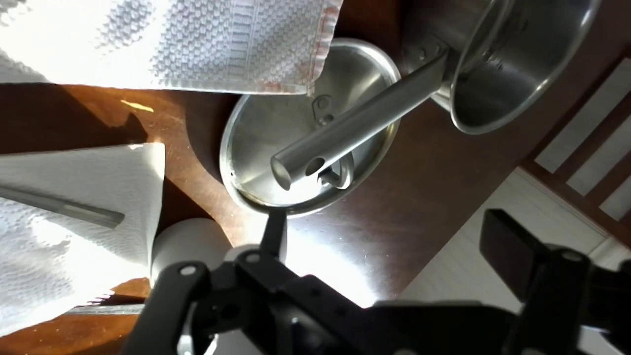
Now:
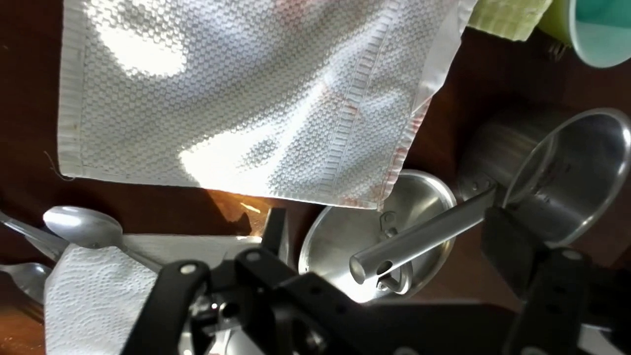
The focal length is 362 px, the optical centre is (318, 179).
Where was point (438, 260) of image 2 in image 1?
[382, 146]
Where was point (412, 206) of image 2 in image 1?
[351, 87]
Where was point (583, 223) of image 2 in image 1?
[538, 88]
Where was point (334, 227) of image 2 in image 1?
[257, 120]
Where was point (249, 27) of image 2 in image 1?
out of view
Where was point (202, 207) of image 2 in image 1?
[63, 111]
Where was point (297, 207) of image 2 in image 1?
[204, 99]
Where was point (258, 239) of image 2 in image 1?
[160, 147]
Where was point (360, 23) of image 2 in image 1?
out of view
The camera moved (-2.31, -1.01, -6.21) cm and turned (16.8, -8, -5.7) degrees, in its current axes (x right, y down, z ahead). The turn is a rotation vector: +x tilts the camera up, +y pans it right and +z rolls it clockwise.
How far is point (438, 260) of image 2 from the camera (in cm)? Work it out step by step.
In image 1: (382, 146)
Lens distortion: small
Without the rotation = (382, 146) rotated by (-16.8, 8, 5.7) degrees = (436, 264)
Disparity in y = 264 - 260 = 4 px, too small to triangulate
Depth by eye: about 42.4 cm
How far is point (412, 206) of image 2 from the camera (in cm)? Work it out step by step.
In image 1: (351, 87)
Lens distortion: small
Without the rotation = (351, 87) rotated by (-16.8, 8, 5.7) degrees = (405, 200)
Disparity in x = 405 - 412 = -7 px, too small to triangulate
Depth by eye: about 38.4 cm
